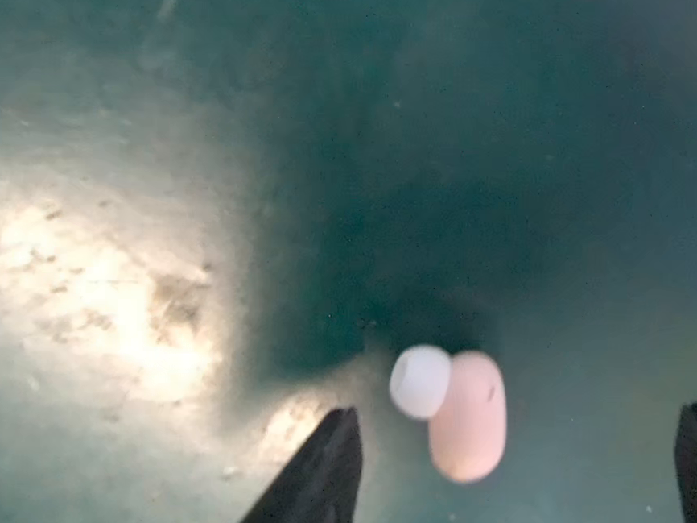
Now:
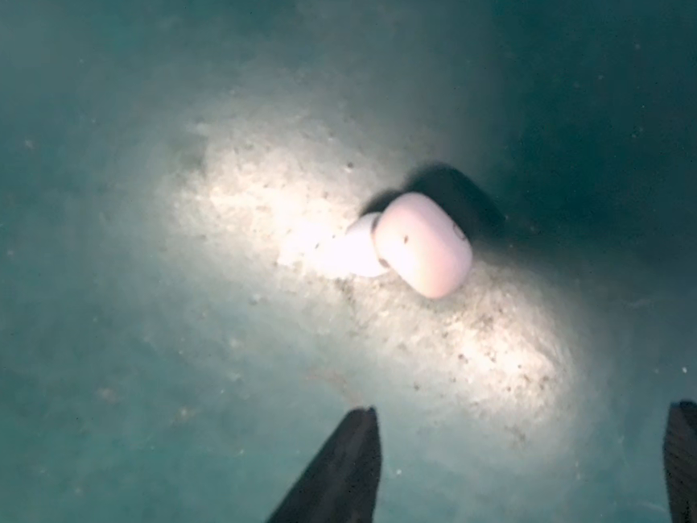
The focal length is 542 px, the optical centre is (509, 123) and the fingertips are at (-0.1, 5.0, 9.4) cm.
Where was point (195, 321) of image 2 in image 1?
[140, 505]
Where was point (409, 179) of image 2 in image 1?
[436, 335]
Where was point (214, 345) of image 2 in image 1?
out of view
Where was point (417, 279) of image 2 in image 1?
[451, 461]
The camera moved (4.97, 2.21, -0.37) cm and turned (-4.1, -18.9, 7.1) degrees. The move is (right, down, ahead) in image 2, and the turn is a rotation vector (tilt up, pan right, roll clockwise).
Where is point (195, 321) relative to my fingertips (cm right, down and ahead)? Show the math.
In image 1: (140, 505)
Lens distortion: small
Corrected for the turn = (140, 505) rotated by (4.1, 18.9, -7.1) degrees = (407, 431)
Parallax in x = 407 − 195 = 212 px
Pixels from centre = 407 − 509 = -102 px
Depth = (focal length × move right − pixels from centre × move ahead) ÷ parallax = (542 × 4.97 − (-102) × (-0.37)) ÷ 212 = (2693.74 − 37.74) ÷ 212 = 2656 ÷ 212 = 12.5 cm
Right of the camera ≈ -7.3 cm
Down from the camera ≈ 4.3 cm
Offset = (right, down, depth) − fingertips = (-7.3, 4.3, 12.5) − (-0.1, 5.0, 9.4) = (-7.2, -0.7, 3.1) cm
Between the fingers? no
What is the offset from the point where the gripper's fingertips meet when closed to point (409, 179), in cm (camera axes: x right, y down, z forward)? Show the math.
In image 1: (436, 335)
Lens distortion: small
Corrected for the turn = (436, 335) rotated by (4.1, 18.9, -7.1) degrees = (640, 291)
Parallax in x = 640 − 409 = 231 px
Pixels from centre = 640 − 509 = 131 px
Depth = (focal length × move right − pixels from centre × move ahead) ÷ parallax = (542 × 4.97 − 131 × (-0.37)) ÷ 231 = (2693.74 − (-48.47)) ÷ 231 = 2742.21 ÷ 231 = 11.9 cm
Right of the camera = (x − centre x) × depth ÷ focal length = (409 − 509) × 11.9 ÷ 542 = -2.2 cm
Down from the camera = (y − centre y) × depth ÷ focal length = (179 − 123) × 11.9 ÷ 542 = 1.2 cm
Offset = (right, down, depth) − fingertips = (-2.2, 1.2, 11.9) − (-0.1, 5.0, 9.4) = (-2.1, -3.8, 2.5) cm
Between the fingers? no
